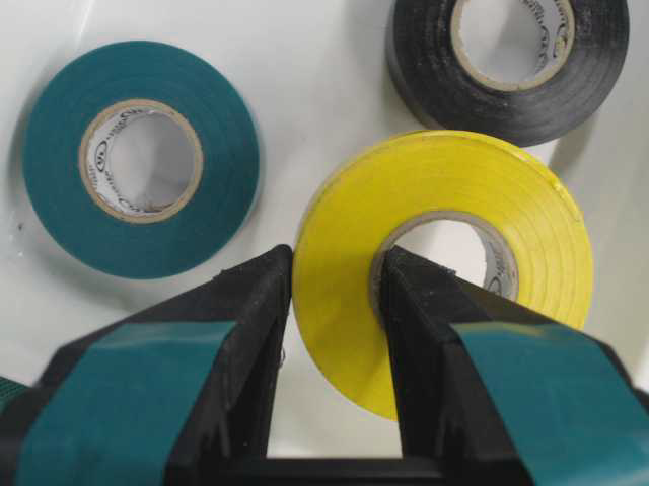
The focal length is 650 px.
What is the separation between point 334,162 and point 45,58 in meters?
0.096

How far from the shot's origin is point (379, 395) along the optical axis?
0.471 feet

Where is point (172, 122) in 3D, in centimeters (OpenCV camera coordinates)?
(-4.6, -3.8, 20.9)

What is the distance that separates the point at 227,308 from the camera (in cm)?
11.5

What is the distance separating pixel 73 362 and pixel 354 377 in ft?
0.224

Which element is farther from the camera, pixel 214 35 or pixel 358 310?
pixel 214 35

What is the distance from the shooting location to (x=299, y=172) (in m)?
0.210

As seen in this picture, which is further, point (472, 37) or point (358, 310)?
point (472, 37)

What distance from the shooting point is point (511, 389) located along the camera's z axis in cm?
8.4

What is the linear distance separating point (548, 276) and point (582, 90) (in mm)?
81

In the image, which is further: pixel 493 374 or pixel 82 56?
pixel 82 56

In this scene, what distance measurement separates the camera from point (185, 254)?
0.644ft

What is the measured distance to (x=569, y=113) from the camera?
0.191m

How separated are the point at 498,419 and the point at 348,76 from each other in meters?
0.150

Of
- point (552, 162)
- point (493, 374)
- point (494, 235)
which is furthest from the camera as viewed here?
point (552, 162)

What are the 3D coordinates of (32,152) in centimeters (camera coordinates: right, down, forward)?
(-8.4, -2.6, 19.2)

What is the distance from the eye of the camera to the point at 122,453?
0.087 meters

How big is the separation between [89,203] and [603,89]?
0.157m

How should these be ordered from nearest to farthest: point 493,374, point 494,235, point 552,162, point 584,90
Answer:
point 493,374 < point 494,235 < point 584,90 < point 552,162

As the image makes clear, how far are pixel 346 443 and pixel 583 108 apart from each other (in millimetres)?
130

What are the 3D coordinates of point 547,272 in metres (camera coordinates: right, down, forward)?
(0.049, 0.007, 0.136)

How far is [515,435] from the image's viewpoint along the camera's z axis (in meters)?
0.075

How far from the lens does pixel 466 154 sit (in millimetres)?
133
